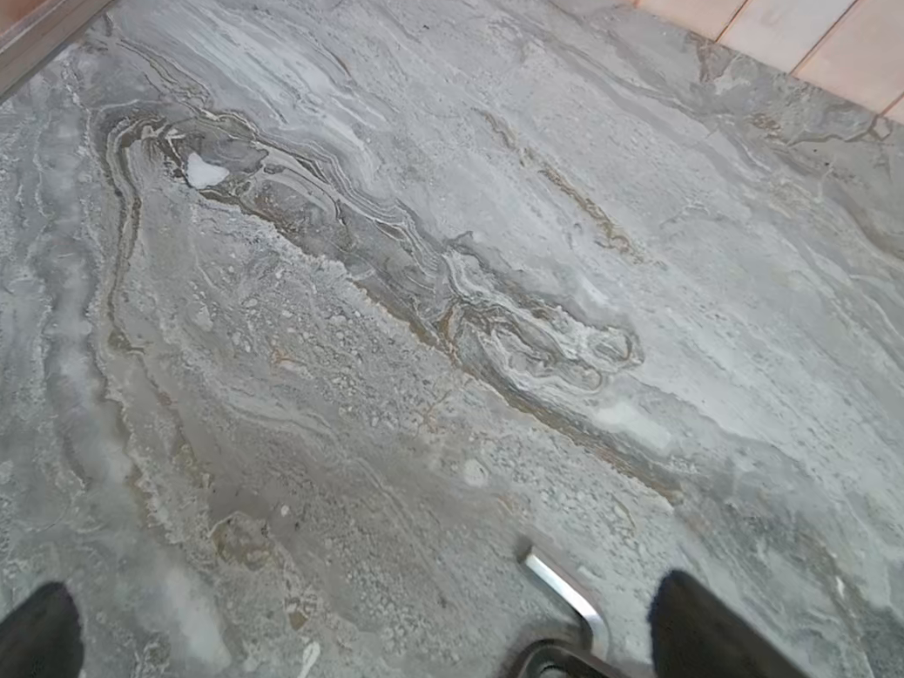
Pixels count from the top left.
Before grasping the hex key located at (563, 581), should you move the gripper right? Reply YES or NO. YES.
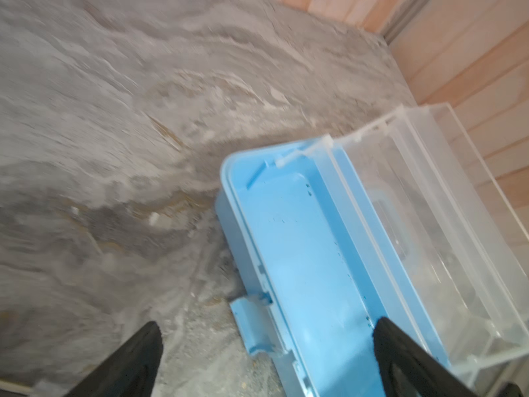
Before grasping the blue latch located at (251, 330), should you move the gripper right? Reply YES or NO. NO.
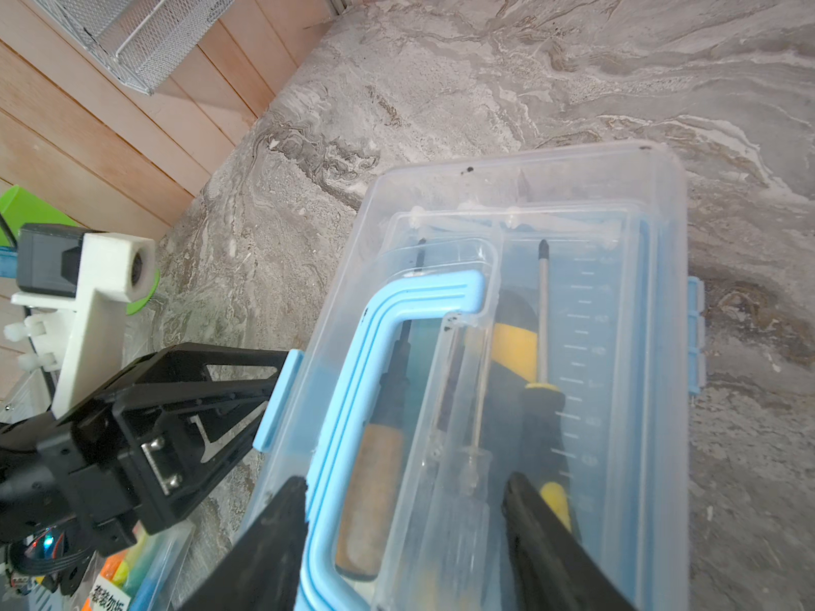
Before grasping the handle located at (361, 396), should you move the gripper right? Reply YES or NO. NO.
